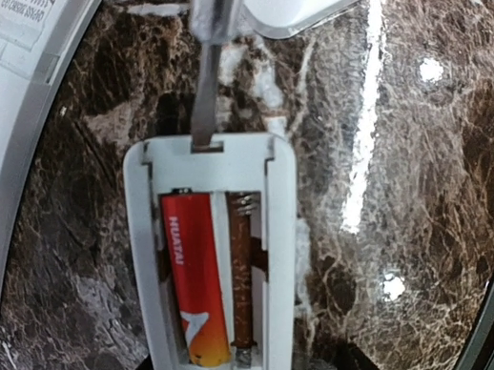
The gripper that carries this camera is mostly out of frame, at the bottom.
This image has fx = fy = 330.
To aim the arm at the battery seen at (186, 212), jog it 1.4 cm left and 5.7 cm up.
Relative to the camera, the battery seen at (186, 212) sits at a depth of 6.4 cm.
